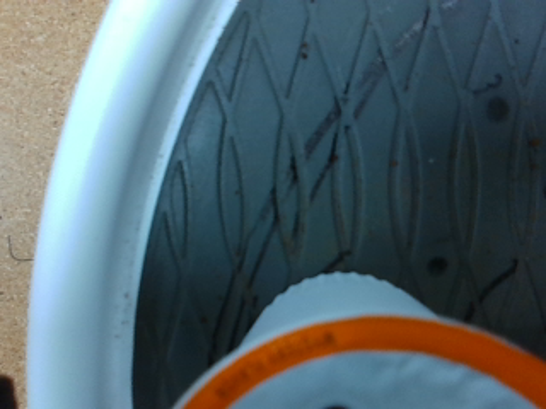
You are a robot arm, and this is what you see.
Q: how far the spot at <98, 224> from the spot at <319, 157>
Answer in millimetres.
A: The segment joining the spot at <98, 224> and the spot at <319, 157> has a length of 39 millimetres.
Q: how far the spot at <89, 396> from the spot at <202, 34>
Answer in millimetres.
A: The segment joining the spot at <89, 396> and the spot at <202, 34> has a length of 64 millimetres.
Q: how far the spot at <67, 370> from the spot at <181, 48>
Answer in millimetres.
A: The segment joining the spot at <67, 370> and the spot at <181, 48> has a length of 56 millimetres.
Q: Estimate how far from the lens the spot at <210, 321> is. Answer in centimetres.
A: The spot at <210, 321> appears at a camera distance of 9.6 centimetres.
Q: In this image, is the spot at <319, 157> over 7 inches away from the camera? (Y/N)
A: N
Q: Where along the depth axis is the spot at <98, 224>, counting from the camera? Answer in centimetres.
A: The distance from the camera to the spot at <98, 224> is 8.5 centimetres.
